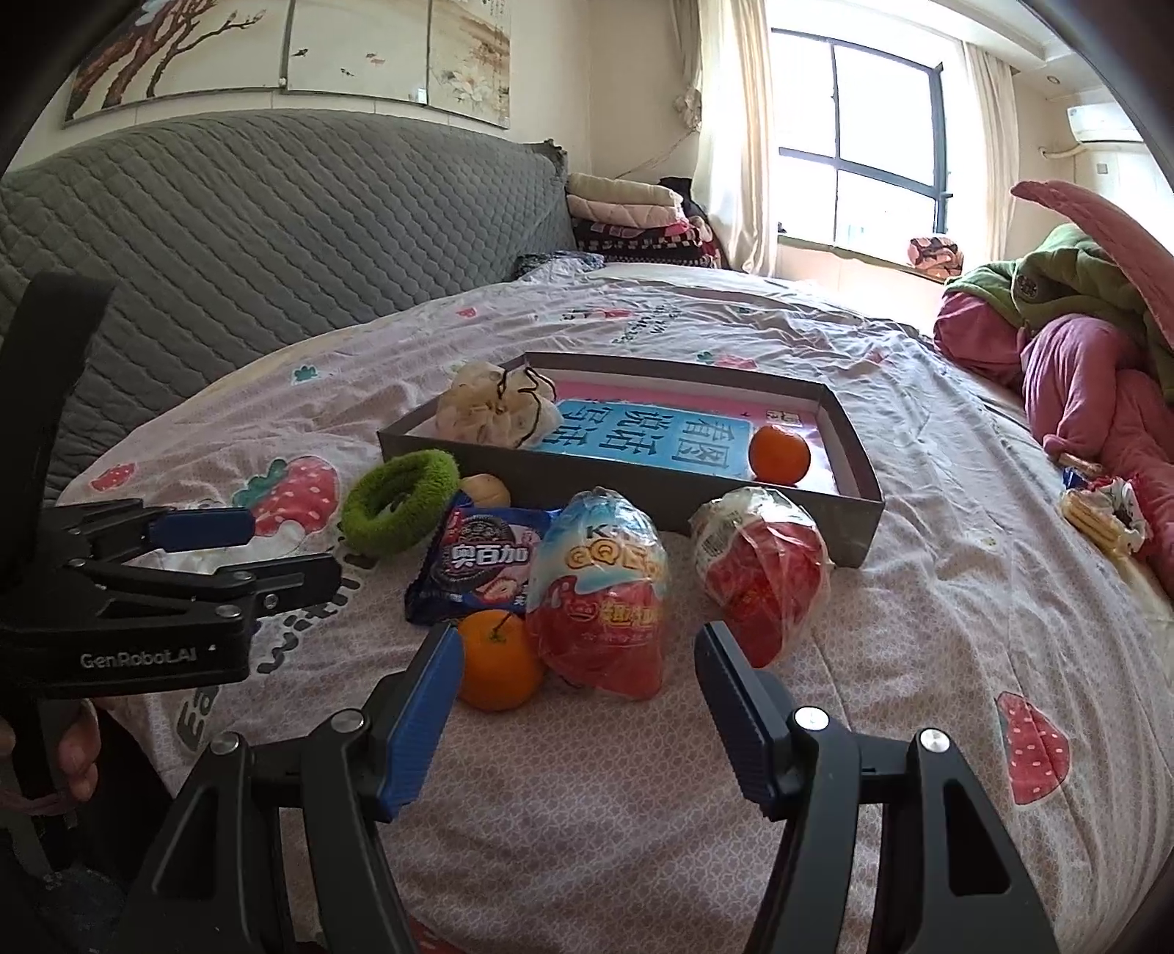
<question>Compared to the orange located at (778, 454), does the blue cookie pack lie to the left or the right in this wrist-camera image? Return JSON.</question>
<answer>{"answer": "left"}</answer>
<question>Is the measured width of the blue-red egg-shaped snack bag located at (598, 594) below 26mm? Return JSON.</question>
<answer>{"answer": false}</answer>
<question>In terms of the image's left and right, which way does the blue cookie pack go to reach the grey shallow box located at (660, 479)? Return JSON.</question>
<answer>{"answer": "right"}</answer>
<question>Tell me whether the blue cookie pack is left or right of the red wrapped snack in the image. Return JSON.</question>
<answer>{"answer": "left"}</answer>
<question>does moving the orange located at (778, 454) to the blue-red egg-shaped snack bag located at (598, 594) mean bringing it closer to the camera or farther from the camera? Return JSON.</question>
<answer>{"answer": "closer"}</answer>
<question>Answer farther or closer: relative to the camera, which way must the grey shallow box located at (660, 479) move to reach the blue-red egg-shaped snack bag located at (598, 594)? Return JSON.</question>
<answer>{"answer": "closer"}</answer>
